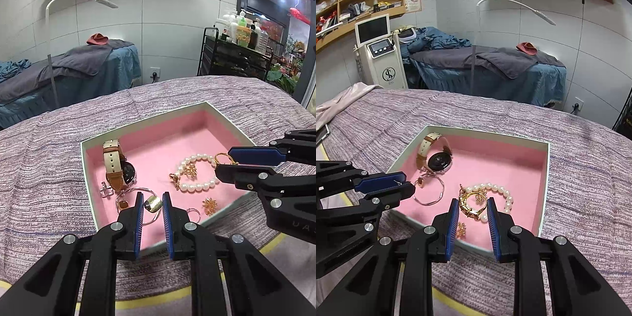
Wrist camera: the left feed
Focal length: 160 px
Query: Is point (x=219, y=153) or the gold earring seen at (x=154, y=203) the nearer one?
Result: gold earring seen at (x=154, y=203)
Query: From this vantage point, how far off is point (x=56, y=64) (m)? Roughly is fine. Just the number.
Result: 0.54
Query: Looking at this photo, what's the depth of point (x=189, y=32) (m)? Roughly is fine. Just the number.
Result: 0.91
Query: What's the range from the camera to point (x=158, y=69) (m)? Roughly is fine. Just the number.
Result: 1.20
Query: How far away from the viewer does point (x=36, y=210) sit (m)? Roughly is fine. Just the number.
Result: 0.16
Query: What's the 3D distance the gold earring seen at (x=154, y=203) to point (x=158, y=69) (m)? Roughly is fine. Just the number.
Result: 1.35
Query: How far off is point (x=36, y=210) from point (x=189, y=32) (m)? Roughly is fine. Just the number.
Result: 1.37
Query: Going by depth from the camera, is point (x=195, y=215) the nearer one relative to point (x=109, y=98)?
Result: Yes
